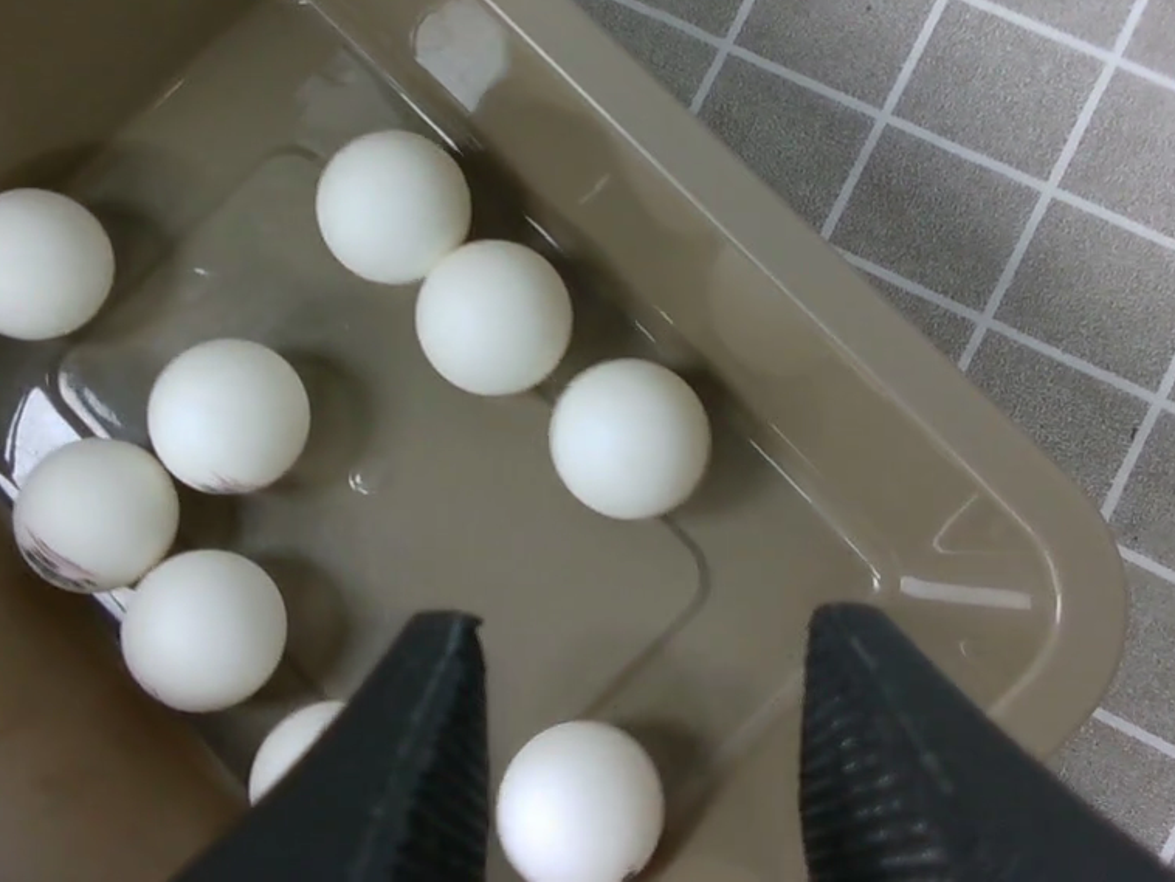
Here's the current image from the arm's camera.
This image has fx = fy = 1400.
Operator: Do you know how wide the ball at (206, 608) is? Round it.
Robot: 4 centimetres
